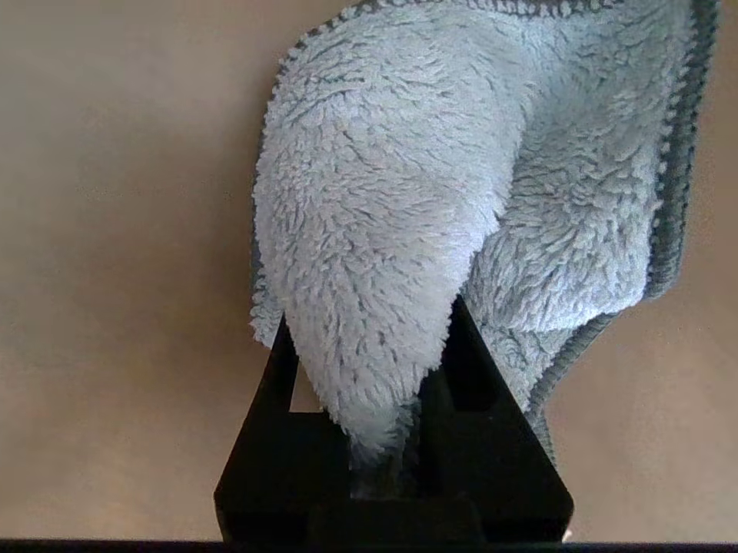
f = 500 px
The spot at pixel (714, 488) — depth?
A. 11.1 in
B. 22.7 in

A

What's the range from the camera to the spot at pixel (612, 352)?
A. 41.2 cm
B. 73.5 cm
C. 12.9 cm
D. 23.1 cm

D

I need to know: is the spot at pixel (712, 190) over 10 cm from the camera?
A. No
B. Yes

B

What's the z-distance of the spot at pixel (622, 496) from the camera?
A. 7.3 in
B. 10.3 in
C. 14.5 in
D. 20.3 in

B

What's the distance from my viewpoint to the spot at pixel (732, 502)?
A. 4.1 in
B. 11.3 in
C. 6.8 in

B

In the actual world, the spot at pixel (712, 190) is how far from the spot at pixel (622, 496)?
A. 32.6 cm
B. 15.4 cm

B

